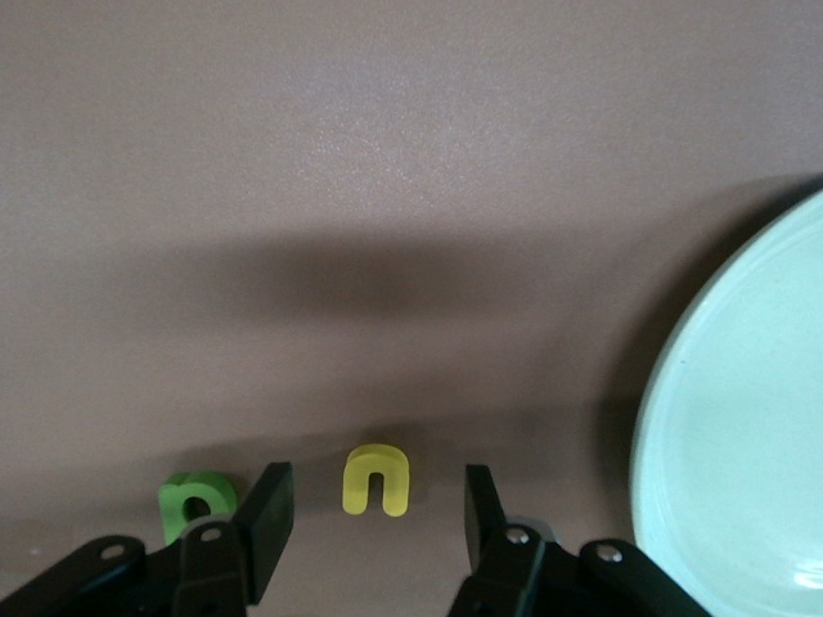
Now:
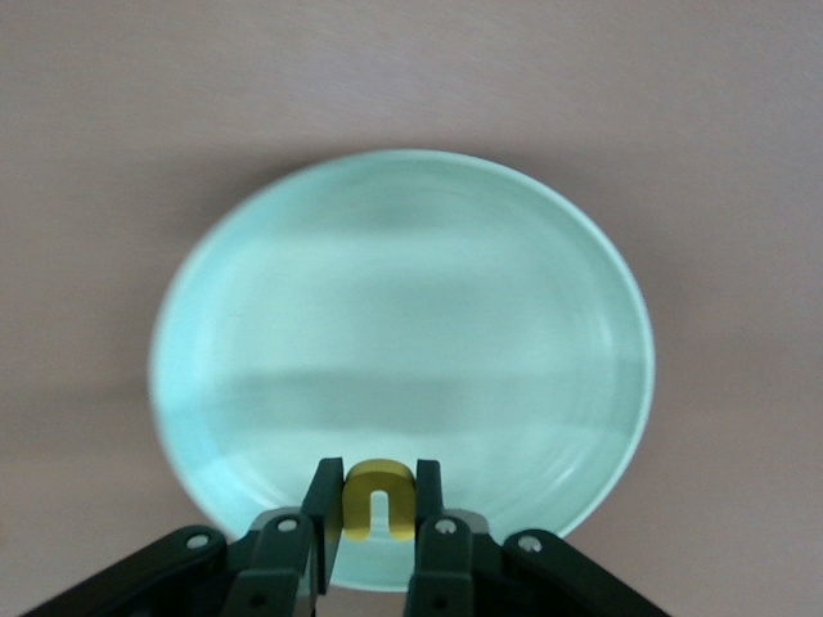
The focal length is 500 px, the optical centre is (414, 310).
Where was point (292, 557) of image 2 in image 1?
on the gripper
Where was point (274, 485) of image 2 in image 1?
[705, 573]
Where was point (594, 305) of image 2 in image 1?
out of view
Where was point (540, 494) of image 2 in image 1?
out of view
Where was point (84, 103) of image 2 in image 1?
[539, 127]
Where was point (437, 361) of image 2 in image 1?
out of view
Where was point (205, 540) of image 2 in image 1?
on the gripper
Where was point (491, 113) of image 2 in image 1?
out of view
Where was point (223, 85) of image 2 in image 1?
[693, 96]
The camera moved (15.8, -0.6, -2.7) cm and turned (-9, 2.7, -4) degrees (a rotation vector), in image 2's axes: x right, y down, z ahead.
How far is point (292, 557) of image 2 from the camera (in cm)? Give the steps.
In image 1: it moves with the camera, so can't triangulate
Depth by eye ≈ 10.4 cm
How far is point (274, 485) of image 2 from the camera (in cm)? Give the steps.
In image 1: (705, 573)
Lens distortion: small
With the camera's turn undone = (705, 573) rotated by (9, -2.7, 4) degrees = (642, 491)
Disparity in x = 642 − 274 = 368 px
Pixels from centre = 642 − 414 = 228 px
Depth = (focal length × move right − pixels from centre × move ahead) / disparity = (500 × 15.8 − 228 × (-2.7)) / 368 = (7900 − (-615.6)) / 368 = 8515.6 / 368 = 23.1 cm
